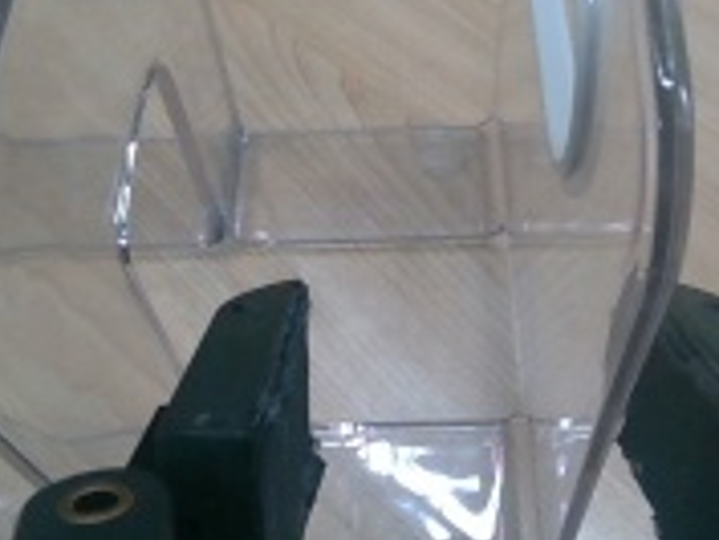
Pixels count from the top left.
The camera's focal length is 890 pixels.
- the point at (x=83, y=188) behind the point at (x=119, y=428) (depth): 41 millimetres
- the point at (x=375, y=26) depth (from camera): 299 millimetres
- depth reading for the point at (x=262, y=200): 261 millimetres
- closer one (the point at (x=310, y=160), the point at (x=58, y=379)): the point at (x=58, y=379)
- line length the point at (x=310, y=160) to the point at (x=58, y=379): 96 millimetres
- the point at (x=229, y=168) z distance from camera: 269 millimetres
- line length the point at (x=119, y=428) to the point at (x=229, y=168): 86 millimetres
